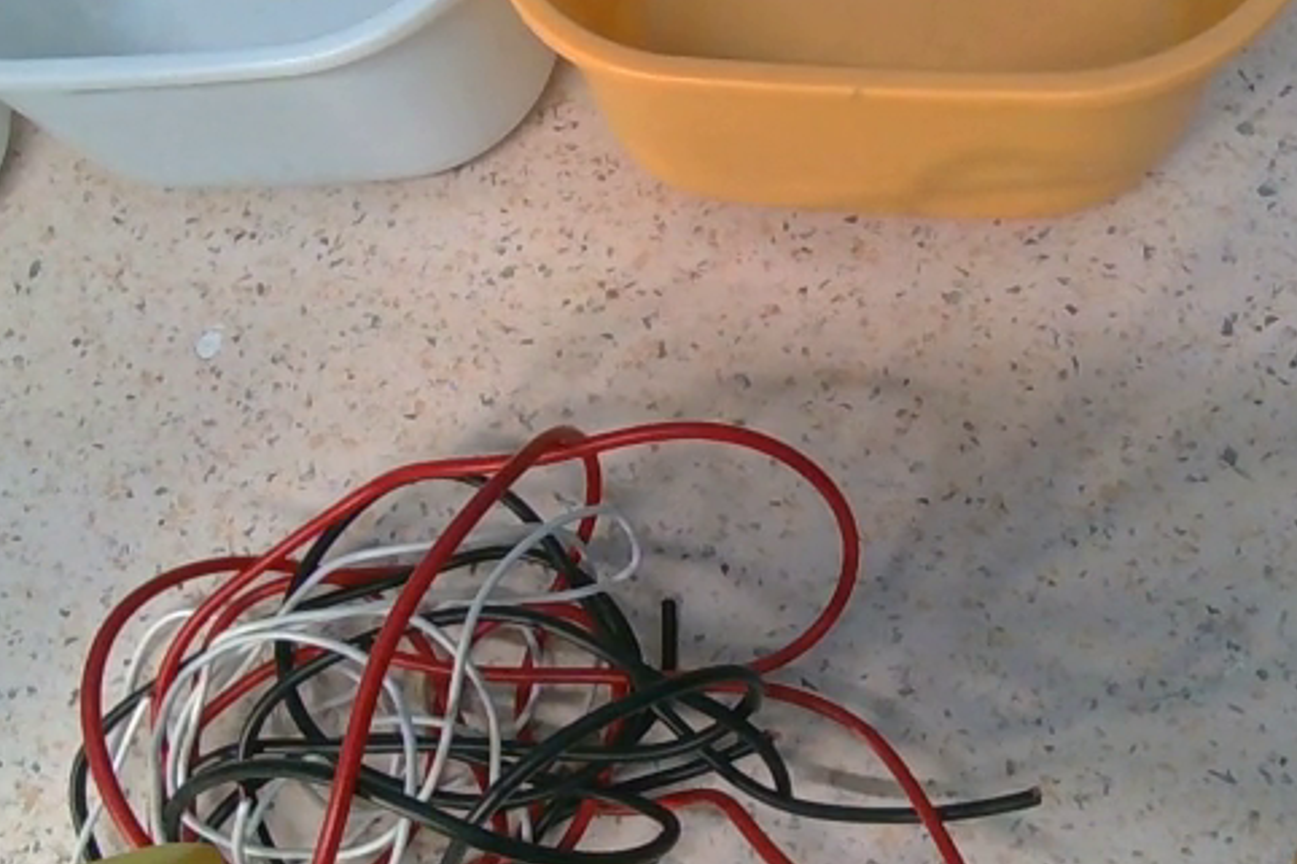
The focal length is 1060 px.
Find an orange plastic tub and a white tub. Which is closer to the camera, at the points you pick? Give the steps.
Orange plastic tub: at (943, 33), depth: about 26.6 cm
White tub: at (203, 14), depth: about 30.5 cm
Comparison: 26.6 < 30.5
Closer to the camera: orange plastic tub
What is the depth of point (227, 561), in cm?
24.8
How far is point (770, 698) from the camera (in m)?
0.22
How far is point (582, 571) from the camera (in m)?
0.23
